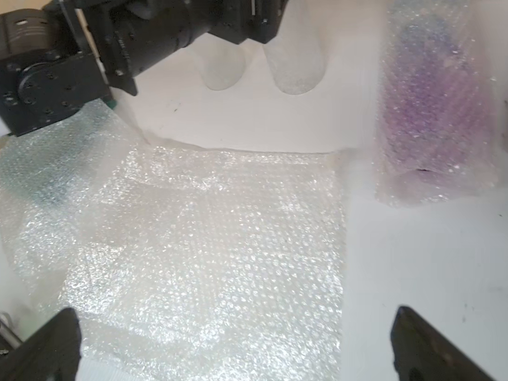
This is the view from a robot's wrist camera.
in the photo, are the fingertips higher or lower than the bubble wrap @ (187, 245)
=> In the photo, the fingertips appear lower than the bubble wrap @ (187, 245).
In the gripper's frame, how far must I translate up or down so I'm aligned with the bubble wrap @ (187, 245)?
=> It's 23.0 centimetres down in the gripper's frame.
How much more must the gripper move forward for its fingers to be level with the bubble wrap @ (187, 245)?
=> About 28.8 centimetres along the axis.
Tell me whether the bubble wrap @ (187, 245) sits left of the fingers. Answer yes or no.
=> yes
